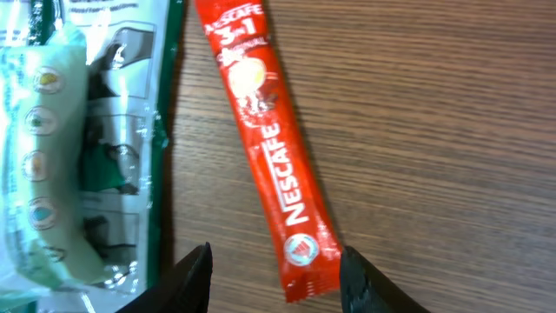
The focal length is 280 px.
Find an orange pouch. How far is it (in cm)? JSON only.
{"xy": [307, 248], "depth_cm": 12.7}
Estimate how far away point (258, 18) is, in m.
0.138
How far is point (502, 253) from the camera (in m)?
0.124
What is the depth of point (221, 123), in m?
0.146
